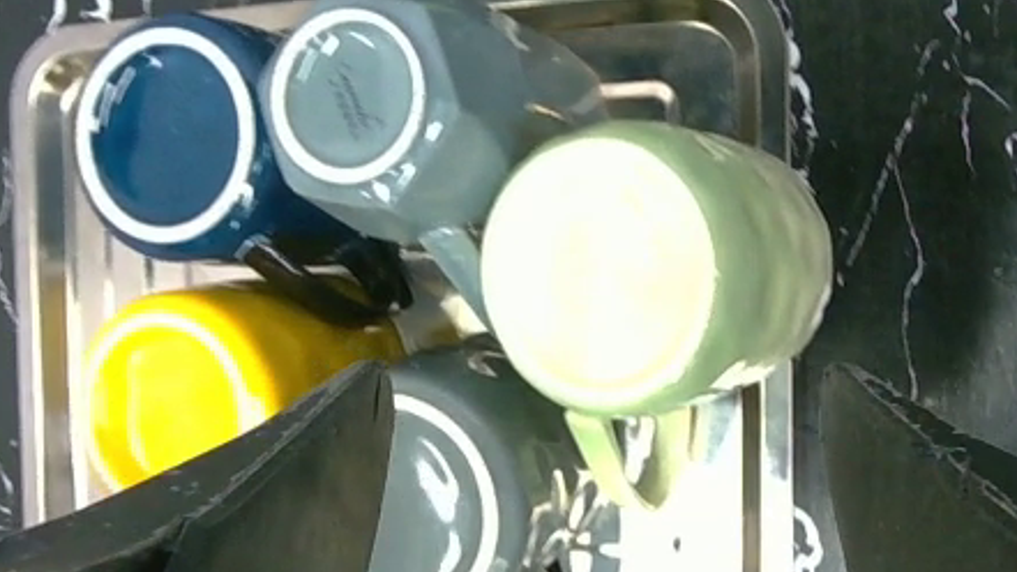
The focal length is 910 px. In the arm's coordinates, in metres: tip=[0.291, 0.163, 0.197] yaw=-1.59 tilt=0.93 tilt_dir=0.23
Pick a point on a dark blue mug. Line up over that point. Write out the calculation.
Dark blue mug: pixel (174, 153)
Spot straight below the gripper: (715, 348)
Gap right in the image ≈ -0.177 m
Gap up in the image ≈ 0.060 m
Image right, in the arm's axes = (cos(yaw), sin(yaw)) = (cos(-1.59), sin(-1.59)) = (-0.019, -1.000)
Image up, in the arm's axes = (-sin(yaw), cos(yaw)) = (1.000, -0.019)
Move = gap right * image right + gap up * image up = -0.177 * (-0.019, -1.000) + 0.060 * (1.000, -0.019) = (0.063, 0.176) m
New position = tip + move = (0.291, 0.163) + (0.063, 0.176) = (0.354, 0.339) m
Length of the move = sqrt(0.063^2 + 0.176^2) = 0.187 m
Lined up before the move (within 0.02 m)? 0.187 >= 0.02, so no
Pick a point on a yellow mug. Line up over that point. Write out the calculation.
Yellow mug: pixel (187, 367)
Spot straight below the gripper: (715, 348)
Gap right in the image ≈ -0.175 m
Gap up in the image ≈ -0.010 m
Image right, in the arm's axes = (cos(yaw), sin(yaw)) = (cos(-1.59), sin(-1.59)) = (-0.019, -1.000)
Image up, in the arm's axes = (-sin(yaw), cos(yaw)) = (1.000, -0.019)
Move = gap right * image right + gap up * image up = -0.175 * (-0.019, -1.000) + (-0.010) * (1.000, -0.019) = (-0.007, 0.175) m
New position = tip + move = (0.291, 0.163) + (-0.007, 0.175) = (0.284, 0.338) m
Length of the move = sqrt((-0.007)^2 + 0.175^2) = 0.175 m
Lined up before the move (within 0.02 m)? 0.175 >= 0.02, so no
